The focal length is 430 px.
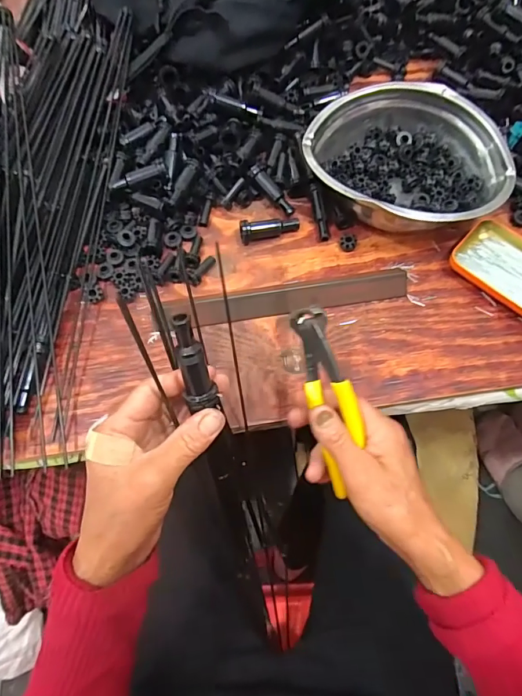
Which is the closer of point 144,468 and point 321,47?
point 144,468

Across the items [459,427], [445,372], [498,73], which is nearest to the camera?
[445,372]

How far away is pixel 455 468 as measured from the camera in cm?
98.7

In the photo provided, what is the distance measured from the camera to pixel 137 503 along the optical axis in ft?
0.861

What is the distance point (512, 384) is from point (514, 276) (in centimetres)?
12.3

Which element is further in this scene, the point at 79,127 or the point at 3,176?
the point at 79,127

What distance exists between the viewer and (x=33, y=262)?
1.413 feet

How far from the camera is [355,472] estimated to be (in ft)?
1.026

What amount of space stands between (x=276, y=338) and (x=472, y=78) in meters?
0.457

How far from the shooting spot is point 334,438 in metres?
0.326

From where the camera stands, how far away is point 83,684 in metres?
0.268

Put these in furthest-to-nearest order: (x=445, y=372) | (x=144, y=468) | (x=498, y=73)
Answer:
(x=498, y=73), (x=445, y=372), (x=144, y=468)

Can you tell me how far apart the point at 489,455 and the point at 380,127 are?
911 millimetres

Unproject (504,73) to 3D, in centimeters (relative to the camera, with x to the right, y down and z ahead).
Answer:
(30.6, -34.5, 53.9)

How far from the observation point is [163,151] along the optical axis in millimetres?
500

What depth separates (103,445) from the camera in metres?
0.283

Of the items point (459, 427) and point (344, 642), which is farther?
point (459, 427)

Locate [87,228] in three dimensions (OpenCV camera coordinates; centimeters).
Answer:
(-19.0, -13.0, 46.7)

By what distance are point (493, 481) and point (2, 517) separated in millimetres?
1098

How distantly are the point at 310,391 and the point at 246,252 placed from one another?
201 mm

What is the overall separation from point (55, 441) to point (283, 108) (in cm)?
45.7

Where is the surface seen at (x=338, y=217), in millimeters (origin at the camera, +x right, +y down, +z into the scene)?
(87, -146, 478)

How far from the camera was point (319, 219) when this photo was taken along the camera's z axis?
0.482 meters
